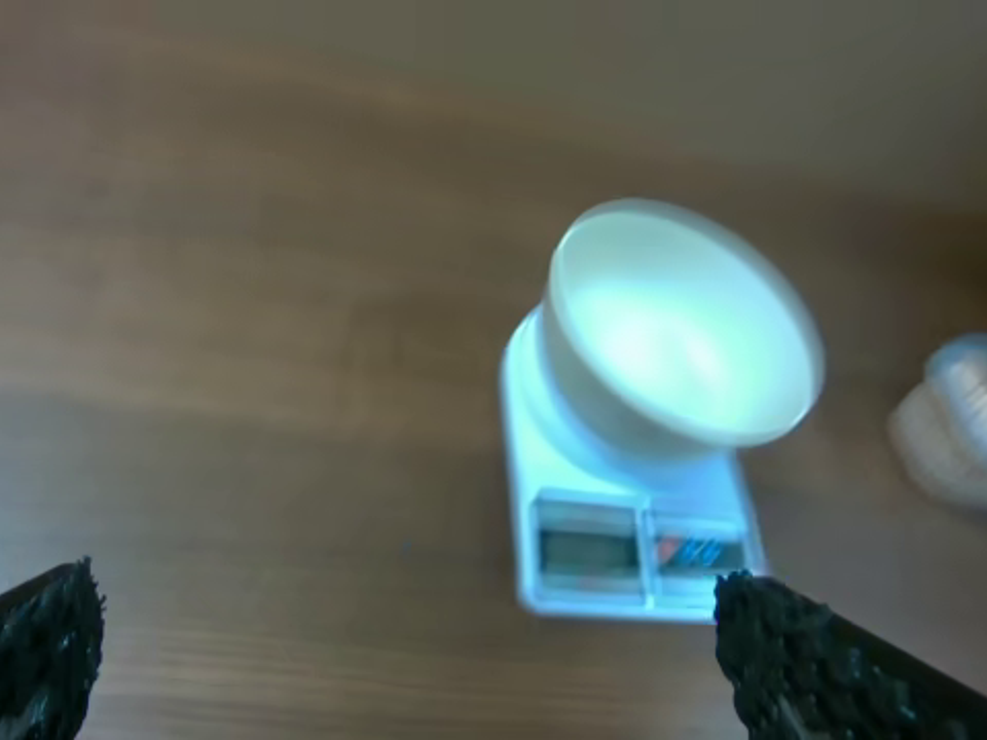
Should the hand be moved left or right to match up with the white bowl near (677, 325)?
Right.
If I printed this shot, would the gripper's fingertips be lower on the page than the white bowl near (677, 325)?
Yes.
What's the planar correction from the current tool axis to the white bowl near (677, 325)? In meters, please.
Right by 0.172 m / down by 0.099 m.
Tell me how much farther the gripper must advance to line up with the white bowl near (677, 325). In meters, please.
0.351 m.
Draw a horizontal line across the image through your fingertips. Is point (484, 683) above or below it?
Below.
